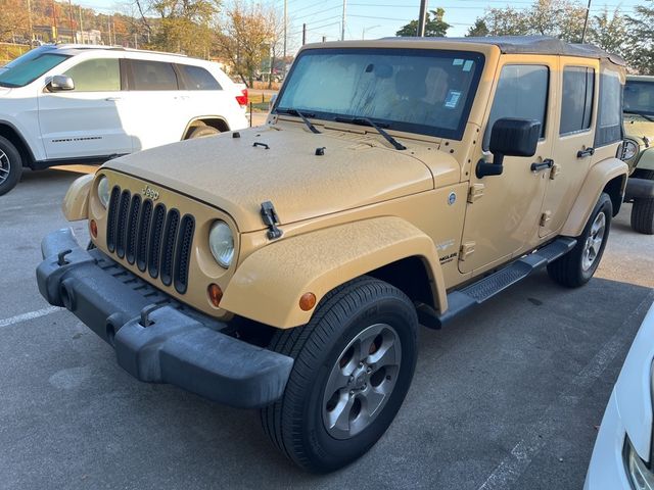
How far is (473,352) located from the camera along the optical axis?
12.3 feet

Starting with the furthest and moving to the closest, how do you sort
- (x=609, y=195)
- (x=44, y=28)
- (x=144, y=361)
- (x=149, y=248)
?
(x=44, y=28)
(x=609, y=195)
(x=149, y=248)
(x=144, y=361)

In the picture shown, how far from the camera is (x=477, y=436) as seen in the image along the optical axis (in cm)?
288

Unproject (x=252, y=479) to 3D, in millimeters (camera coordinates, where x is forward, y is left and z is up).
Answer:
(2529, 346, -1094)

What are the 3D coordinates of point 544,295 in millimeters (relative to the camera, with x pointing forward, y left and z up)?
(4801, -1923, -448)

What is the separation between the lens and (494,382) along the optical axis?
3.41 metres

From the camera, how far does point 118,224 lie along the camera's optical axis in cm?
289

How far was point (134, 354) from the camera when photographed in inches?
82.7

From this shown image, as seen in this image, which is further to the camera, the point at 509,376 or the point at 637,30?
the point at 637,30

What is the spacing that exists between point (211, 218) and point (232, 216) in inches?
5.7

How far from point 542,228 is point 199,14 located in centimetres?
2450

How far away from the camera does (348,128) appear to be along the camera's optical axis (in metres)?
3.48

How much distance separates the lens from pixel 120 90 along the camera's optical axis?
26.1 feet

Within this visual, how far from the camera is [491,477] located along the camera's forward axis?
8.53 ft

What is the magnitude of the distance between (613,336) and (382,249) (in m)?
2.64

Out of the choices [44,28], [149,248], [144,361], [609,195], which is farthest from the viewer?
[44,28]

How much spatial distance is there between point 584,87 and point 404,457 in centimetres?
330

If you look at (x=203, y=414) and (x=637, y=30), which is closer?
(x=203, y=414)

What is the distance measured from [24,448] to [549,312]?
12.4 feet

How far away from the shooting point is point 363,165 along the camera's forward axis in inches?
112

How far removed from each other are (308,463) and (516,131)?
6.34 ft

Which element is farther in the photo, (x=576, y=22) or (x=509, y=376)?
(x=576, y=22)

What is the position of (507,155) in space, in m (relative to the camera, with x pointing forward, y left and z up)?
(3.04, -1.01, 0.50)
